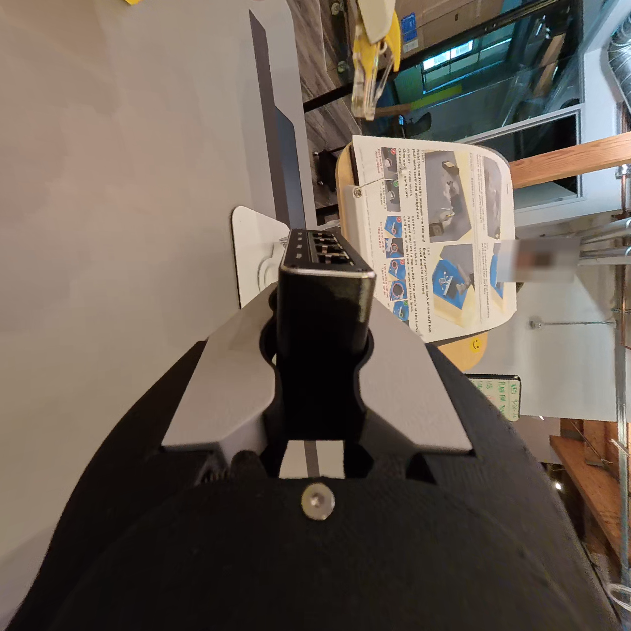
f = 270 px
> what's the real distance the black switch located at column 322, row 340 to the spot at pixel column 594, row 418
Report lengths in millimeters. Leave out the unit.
5455
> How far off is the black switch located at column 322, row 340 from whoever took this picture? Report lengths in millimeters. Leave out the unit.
85
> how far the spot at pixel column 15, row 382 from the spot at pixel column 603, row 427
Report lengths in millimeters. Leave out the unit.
7090
